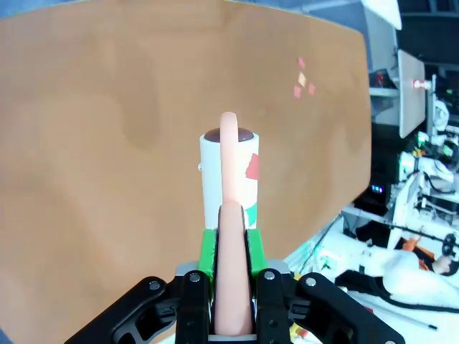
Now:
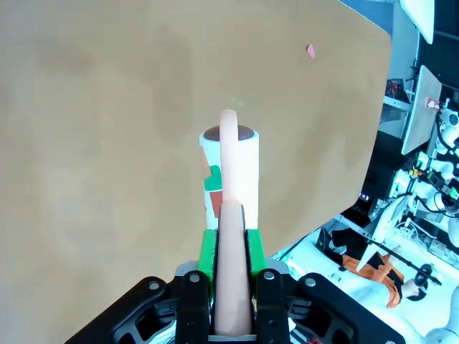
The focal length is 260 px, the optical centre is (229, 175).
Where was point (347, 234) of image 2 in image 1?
[370, 228]
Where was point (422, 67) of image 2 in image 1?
[400, 52]
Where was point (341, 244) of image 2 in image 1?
[366, 238]
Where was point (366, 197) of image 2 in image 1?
[379, 189]
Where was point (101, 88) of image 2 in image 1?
[166, 113]
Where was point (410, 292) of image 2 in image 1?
[441, 269]
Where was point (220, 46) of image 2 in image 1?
[238, 73]
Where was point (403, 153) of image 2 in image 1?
[402, 136]
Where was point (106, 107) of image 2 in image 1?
[171, 127]
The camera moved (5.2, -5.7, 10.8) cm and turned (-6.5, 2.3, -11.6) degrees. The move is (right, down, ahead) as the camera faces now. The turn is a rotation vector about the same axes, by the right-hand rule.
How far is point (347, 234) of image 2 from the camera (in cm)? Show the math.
Match in image 1: (370, 228)
Lens distortion: too large to triangulate
Estimated depth ≈ 228.6 cm
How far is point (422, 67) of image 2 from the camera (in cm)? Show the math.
Match in image 1: (400, 52)
Lens distortion: too large to triangulate
Estimated depth ≈ 115.8 cm
